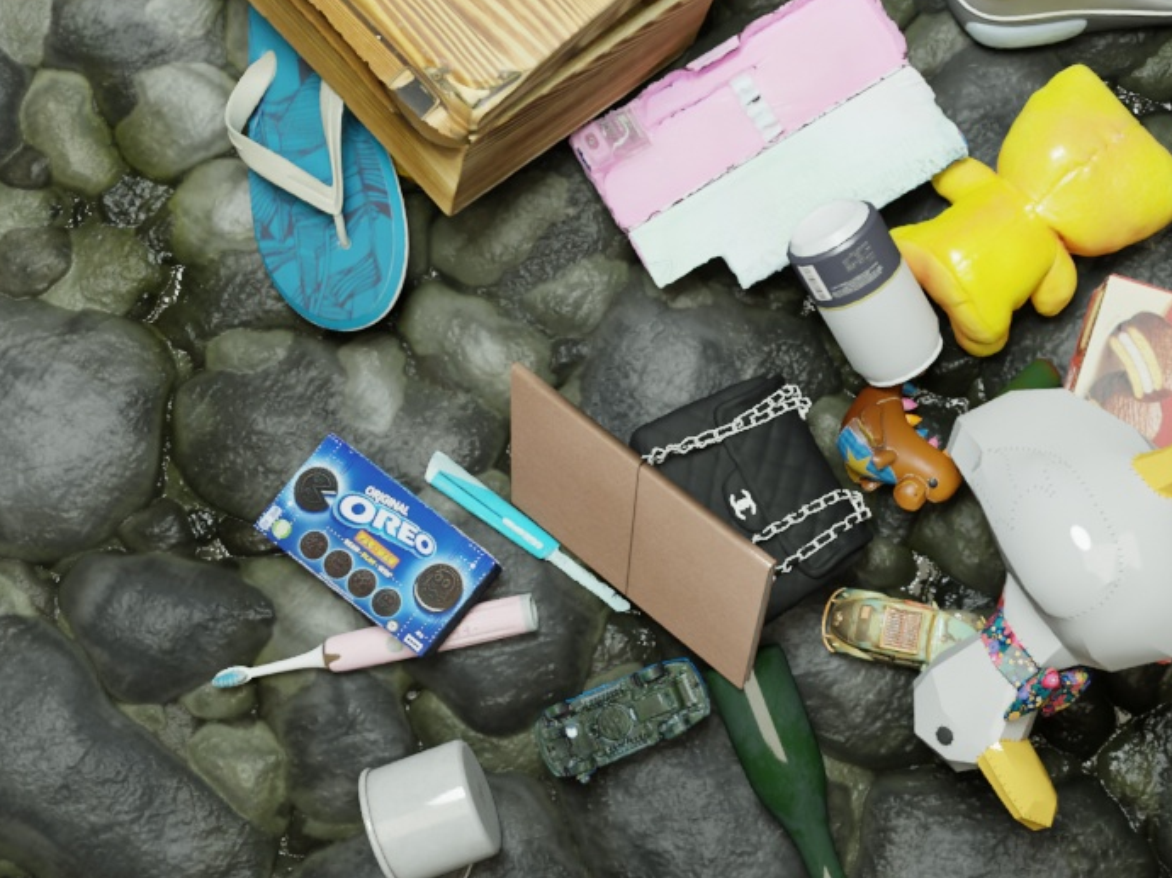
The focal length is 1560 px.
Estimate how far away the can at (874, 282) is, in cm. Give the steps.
Endpoints: (819, 207), (916, 378)
Physical size: about 12.7 cm
Size in pixels = sqrt((916 - 819)^2 + (378 - 207)^2) = 197 px
Distance from the camera = focal length * physical size / size in pixels = 1560 * 12.7 / 197 = 100.6 cm
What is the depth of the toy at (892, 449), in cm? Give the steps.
Endpoints: (863, 388), (938, 503)
Physical size: about 9.2 cm
Size in pixels = sqrt((938 - 863)^2 + (503 - 388)^2) = 137 px
Distance from the camera = focal length * physical size / size in pixels = 1560 * 9.2 / 137 = 104.8 cm
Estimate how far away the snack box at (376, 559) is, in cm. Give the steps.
Endpoints: (290, 478), (463, 613)
Physical size: about 14.6 cm
Size in pixels = sqrt((463 - 290)^2 + (613 - 478)^2) = 219 px
Distance from the camera = focal length * physical size / size in pixels = 1560 * 14.6 / 219 = 104.0 cm
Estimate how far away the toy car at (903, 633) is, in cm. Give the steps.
Endpoints: (826, 603), (977, 635)
Physical size: about 10.3 cm
Size in pixels = sqrt((977 - 826)^2 + (635 - 603)^2) = 154 px
Distance from the camera = focal length * physical size / size in pixels = 1560 * 10.3 / 154 = 104.3 cm
